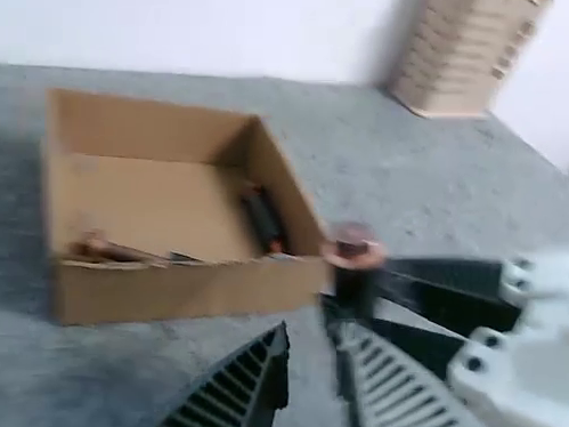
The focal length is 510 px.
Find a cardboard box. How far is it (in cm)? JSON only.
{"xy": [149, 172], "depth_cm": 37.8}
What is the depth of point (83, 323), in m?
0.271
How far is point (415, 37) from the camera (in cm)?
62.8
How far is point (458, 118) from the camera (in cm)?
69.4
